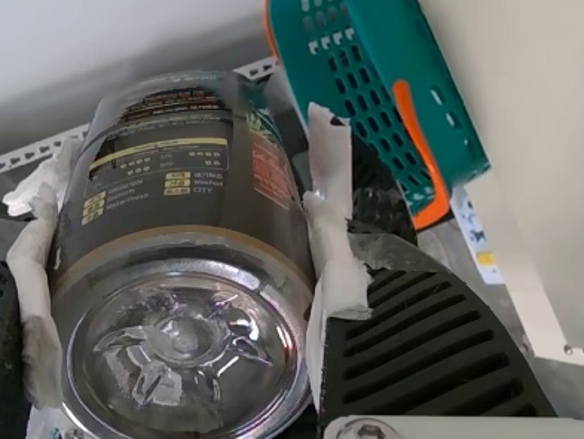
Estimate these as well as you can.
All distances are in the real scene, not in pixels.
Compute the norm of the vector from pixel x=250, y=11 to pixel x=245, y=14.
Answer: 1.0 cm
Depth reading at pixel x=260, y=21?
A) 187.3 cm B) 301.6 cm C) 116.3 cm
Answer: C
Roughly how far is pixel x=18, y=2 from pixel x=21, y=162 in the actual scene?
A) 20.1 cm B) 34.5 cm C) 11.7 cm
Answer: B
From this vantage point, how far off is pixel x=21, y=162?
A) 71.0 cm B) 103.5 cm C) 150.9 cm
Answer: B
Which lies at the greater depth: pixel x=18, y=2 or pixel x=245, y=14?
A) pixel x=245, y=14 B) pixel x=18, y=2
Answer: A
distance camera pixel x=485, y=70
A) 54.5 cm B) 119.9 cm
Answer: A
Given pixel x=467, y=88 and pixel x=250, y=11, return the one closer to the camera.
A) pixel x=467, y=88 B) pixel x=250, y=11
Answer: A
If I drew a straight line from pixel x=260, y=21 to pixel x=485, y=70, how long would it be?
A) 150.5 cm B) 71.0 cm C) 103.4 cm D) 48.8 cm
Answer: B
